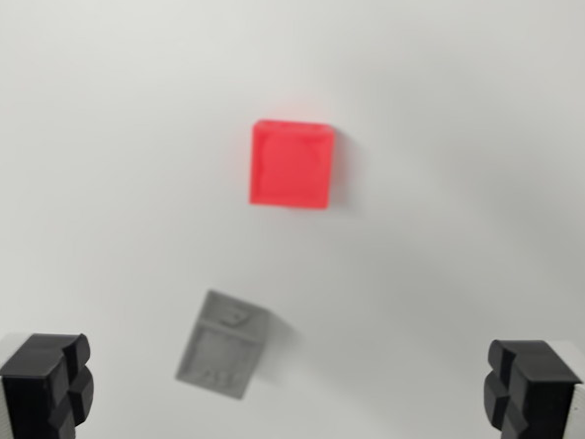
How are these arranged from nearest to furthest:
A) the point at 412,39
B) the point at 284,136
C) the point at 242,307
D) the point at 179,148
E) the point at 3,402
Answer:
the point at 3,402, the point at 284,136, the point at 412,39, the point at 179,148, the point at 242,307

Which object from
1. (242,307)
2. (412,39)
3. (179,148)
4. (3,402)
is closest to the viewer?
(3,402)

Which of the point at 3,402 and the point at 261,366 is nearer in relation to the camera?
the point at 3,402

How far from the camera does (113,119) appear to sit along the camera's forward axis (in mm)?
381

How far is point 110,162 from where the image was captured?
0.39m

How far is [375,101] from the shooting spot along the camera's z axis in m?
0.38

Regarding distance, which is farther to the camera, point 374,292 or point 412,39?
point 374,292

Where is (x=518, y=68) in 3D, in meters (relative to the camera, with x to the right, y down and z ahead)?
(0.166, -0.111, 0.367)

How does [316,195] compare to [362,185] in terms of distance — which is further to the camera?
[362,185]

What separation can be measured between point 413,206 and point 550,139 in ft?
0.37

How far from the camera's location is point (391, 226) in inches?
15.78

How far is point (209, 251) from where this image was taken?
0.41 meters

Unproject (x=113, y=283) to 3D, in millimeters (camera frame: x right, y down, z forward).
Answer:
(-148, 53, 417)

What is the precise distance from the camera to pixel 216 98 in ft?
1.23

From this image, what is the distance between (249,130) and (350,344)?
0.656 feet

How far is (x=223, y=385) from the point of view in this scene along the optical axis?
38.1 centimetres

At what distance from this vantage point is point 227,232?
404 millimetres

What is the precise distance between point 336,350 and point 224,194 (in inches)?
6.51

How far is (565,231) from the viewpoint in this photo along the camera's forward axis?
0.40 m

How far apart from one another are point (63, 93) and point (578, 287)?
1.426 feet

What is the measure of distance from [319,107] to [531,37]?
0.524 ft

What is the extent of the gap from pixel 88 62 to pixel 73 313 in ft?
0.67

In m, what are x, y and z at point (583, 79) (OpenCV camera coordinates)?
(0.215, -0.103, 0.369)
